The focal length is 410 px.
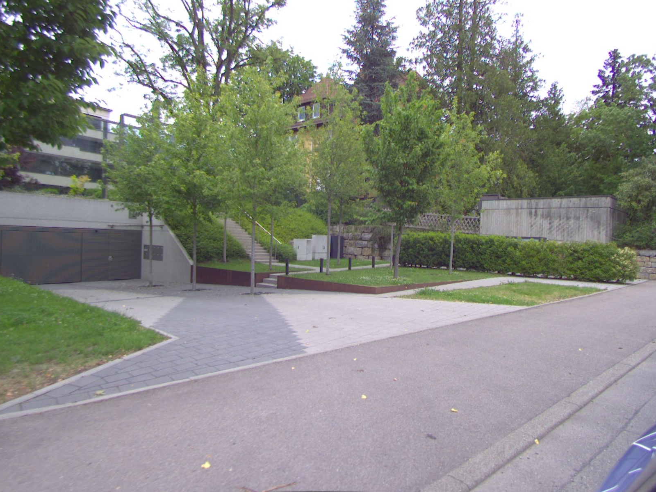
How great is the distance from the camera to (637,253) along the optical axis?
1752cm

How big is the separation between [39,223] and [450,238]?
59.1 ft

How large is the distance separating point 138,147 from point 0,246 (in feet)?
22.5

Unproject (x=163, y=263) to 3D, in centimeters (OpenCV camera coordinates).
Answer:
(-781, 80, 1911)

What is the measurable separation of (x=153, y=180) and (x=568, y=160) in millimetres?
38876

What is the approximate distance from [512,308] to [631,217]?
14539 millimetres

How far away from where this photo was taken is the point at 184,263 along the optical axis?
17962 millimetres

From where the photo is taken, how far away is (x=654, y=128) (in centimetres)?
3476

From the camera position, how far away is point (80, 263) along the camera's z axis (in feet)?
59.8

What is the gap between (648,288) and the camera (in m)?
13.1

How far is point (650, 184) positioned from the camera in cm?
1860

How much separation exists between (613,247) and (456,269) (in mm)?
5742

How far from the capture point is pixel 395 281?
1253cm

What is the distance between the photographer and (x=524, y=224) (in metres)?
20.7

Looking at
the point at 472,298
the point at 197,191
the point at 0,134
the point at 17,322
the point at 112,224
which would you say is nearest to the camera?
the point at 0,134

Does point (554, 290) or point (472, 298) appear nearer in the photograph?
point (472, 298)

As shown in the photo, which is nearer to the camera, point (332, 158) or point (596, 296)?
point (596, 296)

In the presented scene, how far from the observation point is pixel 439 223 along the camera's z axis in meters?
23.5

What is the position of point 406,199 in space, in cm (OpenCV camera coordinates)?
(239, -137, 1254)

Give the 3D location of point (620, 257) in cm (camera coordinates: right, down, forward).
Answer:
(1061, 40, 1504)

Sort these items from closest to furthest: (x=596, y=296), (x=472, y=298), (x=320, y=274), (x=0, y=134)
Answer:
(x=0, y=134)
(x=472, y=298)
(x=596, y=296)
(x=320, y=274)

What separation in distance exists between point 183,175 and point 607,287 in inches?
540

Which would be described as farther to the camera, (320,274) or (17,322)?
(320,274)
